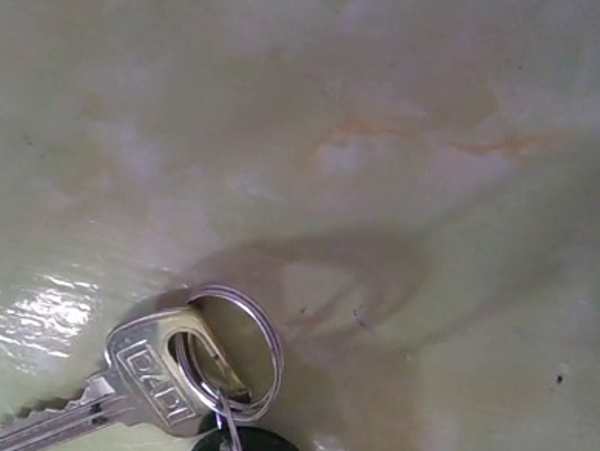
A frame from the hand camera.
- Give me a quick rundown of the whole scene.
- A silver metal key with a split ring sits at the lower left, with part of a dark rounded object at the bottom edge. The rest of the view is a glossy, pale greenish marbled surface with faint orange veins, soft shadows and a bright glare patch on the left.
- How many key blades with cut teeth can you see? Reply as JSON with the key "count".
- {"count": 1}
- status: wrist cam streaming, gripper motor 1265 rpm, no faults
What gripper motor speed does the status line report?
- The gripper motor speed is 1265 rpm.
- So how far away from us is the pale green marbled bench @ (378, 79) in this picture in centimeters?
- Somewhere near 8.9 cm.
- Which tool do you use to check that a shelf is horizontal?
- A spirit level.
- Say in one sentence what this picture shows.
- A silver key on a metal split ring lies on a shiny, pale green marbled surface.
